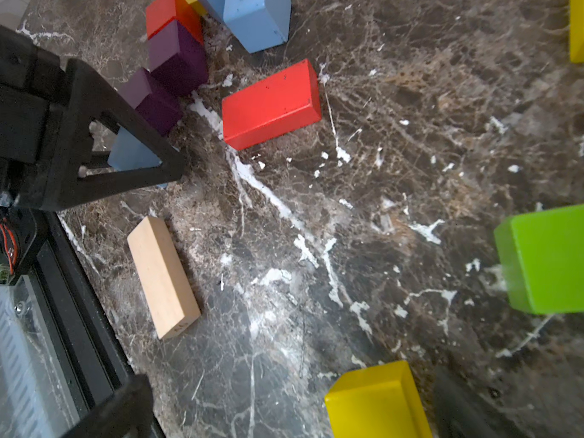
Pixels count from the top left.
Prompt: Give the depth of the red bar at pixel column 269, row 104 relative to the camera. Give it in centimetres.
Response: 16.8

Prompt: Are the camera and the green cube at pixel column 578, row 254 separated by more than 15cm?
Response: nope

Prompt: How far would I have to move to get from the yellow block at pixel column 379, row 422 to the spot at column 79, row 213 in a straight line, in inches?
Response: 11.4

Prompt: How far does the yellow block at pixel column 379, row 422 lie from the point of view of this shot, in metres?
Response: 0.100

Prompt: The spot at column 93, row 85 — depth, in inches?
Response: 5.4

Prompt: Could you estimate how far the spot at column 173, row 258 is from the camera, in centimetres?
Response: 19.2

